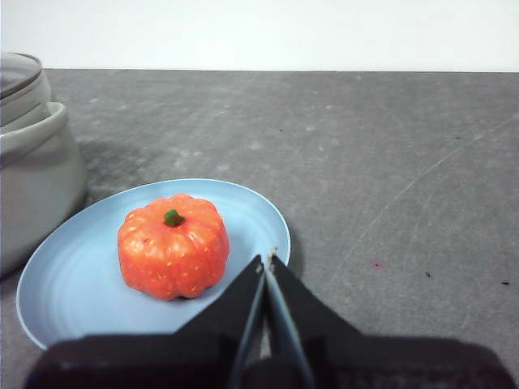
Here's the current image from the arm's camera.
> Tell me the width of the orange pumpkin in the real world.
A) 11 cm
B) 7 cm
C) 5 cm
B
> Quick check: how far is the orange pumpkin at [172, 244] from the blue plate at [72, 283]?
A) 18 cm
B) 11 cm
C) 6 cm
B
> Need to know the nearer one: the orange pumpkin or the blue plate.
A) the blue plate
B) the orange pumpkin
B
